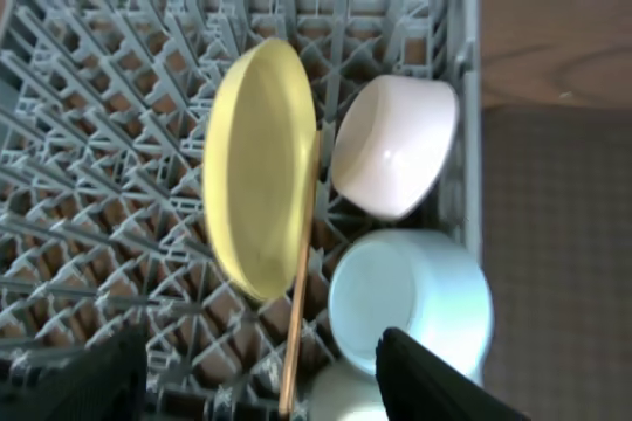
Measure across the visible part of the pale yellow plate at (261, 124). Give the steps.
Physical span ~ 15.9 cm
Edges: (249, 294), (266, 41)
Span in pixels = sqrt((266 - 249)**2 + (294 - 41)**2) = 254 px
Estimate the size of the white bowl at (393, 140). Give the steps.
Physical span ~ 10.2 cm
Edges: (360, 207), (424, 79)
Span in pixels = sqrt((424 - 360)**2 + (207 - 79)**2) = 143 px
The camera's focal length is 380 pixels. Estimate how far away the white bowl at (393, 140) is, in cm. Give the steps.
Depth = focal length * physical span / span in pixels = 380 * 10.2 / 143 = 27.1 cm
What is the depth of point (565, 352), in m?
0.320
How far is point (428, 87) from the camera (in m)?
0.269
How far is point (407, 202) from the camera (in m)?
0.271
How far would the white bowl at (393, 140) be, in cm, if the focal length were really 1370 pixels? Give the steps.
Depth = focal length * physical span / span in pixels = 1370 * 10.2 / 143 = 97.7 cm
